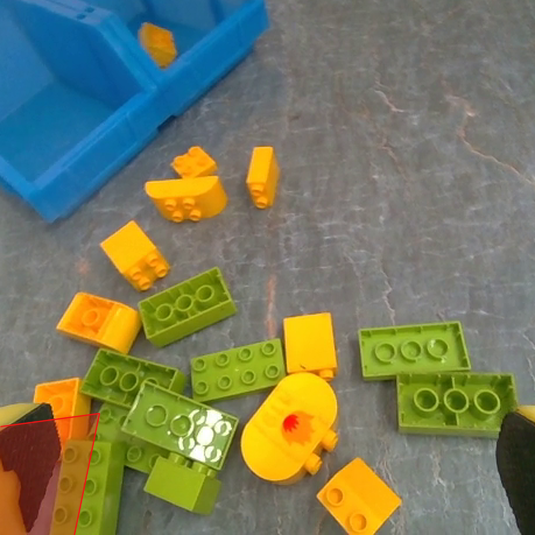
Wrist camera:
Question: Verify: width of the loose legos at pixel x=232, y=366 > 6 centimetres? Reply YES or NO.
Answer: NO

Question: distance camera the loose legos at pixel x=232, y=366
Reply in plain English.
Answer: 30.6 centimetres from the camera.

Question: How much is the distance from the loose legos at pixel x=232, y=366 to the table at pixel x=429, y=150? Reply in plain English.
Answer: Best guess: 23.9 centimetres.

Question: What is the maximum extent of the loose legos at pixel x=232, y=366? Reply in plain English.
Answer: About 6.3 centimetres.

